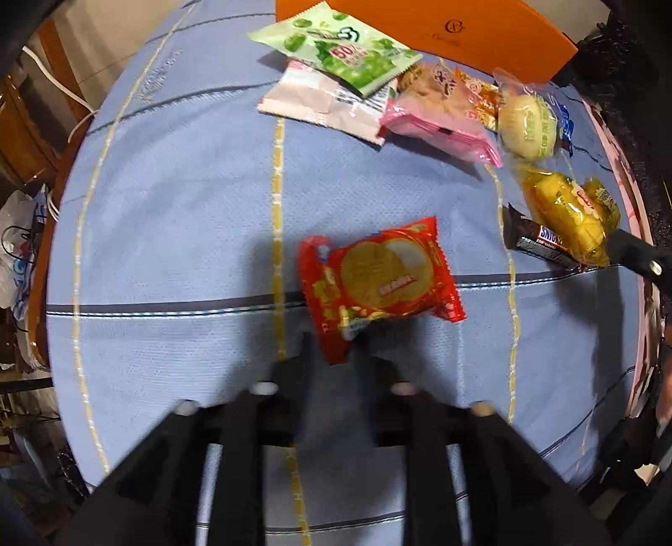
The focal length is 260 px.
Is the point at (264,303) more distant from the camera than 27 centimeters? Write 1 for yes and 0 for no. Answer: 0
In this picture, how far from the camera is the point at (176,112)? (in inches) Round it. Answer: 6 inches.
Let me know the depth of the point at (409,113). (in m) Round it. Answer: 0.12 meters.
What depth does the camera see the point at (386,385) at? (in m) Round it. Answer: 0.08 meters.
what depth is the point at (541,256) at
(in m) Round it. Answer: 0.16 meters.
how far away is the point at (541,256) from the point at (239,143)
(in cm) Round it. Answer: 24 centimeters.
